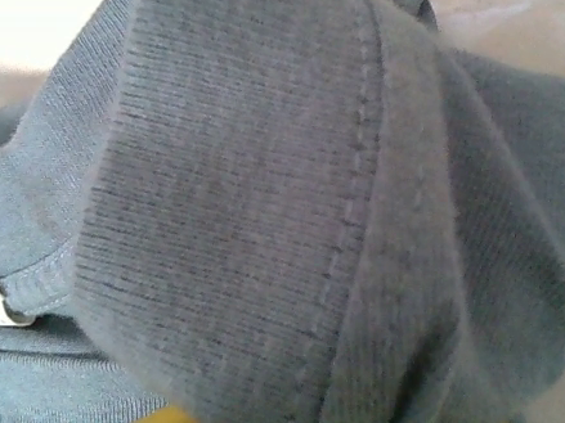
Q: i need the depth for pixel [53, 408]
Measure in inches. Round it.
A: ~5 inches.
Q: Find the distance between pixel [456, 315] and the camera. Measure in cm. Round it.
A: ~6 centimeters.
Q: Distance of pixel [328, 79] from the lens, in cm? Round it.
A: ~6 centimeters.
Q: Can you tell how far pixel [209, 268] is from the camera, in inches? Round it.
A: ~2 inches.
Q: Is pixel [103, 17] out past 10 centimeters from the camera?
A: Nope.
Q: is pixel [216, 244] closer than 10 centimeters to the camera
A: Yep.
